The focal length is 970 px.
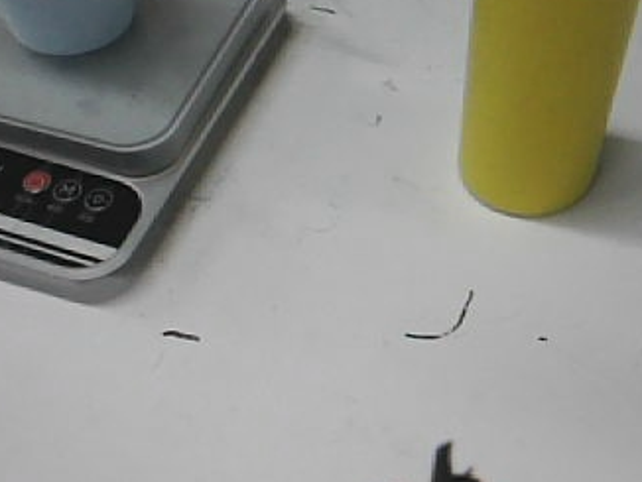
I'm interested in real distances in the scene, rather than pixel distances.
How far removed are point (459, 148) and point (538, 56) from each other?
0.088 m

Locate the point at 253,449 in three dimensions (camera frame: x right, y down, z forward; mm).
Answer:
(-26, 79, 369)

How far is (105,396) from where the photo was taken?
38.8 centimetres

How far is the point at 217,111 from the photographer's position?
17.98 inches

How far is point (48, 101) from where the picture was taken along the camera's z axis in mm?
440

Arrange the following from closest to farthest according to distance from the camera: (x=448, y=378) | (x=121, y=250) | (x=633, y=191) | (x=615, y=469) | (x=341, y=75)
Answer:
(x=615, y=469) < (x=448, y=378) < (x=121, y=250) < (x=633, y=191) < (x=341, y=75)

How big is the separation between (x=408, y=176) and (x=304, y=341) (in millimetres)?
102

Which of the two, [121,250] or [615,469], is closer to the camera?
[615,469]

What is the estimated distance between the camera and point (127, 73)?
448mm

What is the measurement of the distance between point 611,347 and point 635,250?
0.054 meters

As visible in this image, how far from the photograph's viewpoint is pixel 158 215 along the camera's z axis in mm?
431

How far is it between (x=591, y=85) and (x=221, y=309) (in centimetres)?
17.6

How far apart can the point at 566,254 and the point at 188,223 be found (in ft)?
0.553

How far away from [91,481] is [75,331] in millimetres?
69

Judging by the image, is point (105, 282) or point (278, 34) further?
point (278, 34)

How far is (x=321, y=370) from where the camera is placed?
0.389 metres

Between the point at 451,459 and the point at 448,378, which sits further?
the point at 448,378

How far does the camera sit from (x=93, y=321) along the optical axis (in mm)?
410

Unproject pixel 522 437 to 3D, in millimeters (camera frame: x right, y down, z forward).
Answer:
(78, 76, 365)

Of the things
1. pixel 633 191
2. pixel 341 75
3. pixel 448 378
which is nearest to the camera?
pixel 448 378

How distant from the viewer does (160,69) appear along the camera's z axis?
0.450 metres

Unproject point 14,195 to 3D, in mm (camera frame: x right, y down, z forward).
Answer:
(-128, -19, 427)

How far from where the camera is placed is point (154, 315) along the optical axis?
41.1 centimetres
